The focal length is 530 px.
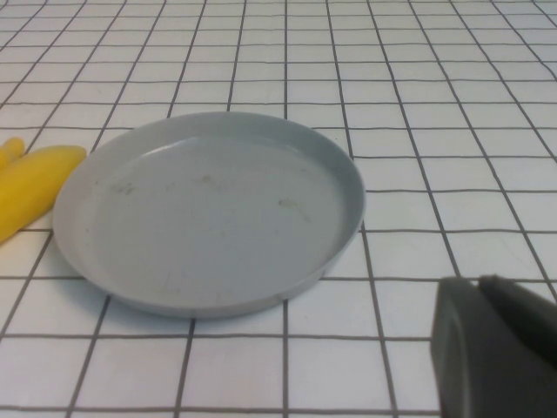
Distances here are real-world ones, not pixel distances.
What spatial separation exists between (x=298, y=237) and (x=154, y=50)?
0.338 metres

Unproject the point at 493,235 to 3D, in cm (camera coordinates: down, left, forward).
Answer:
(1.0, -14.1, 34.6)

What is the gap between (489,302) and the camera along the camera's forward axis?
9.3 cm

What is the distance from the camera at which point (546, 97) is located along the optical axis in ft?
1.606

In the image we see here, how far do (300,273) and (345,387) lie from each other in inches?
2.96

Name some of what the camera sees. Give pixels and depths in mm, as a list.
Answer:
- grey plate (209,218): 351 mm

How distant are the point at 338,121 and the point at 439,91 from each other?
0.113 meters

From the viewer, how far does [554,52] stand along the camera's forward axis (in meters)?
0.568

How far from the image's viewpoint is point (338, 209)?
35.3cm

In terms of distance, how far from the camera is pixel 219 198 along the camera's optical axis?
0.366 meters

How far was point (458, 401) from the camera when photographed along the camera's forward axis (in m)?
0.101

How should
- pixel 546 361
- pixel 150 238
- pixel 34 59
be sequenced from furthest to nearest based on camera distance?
1. pixel 34 59
2. pixel 150 238
3. pixel 546 361

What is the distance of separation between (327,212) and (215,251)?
81 mm

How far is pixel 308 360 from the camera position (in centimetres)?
27.1

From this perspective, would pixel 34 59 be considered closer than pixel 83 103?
No

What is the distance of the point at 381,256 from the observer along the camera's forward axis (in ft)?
1.082

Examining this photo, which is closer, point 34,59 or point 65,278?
point 65,278

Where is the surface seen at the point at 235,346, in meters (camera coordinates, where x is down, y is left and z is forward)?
(0.066, 0.022, 0.278)
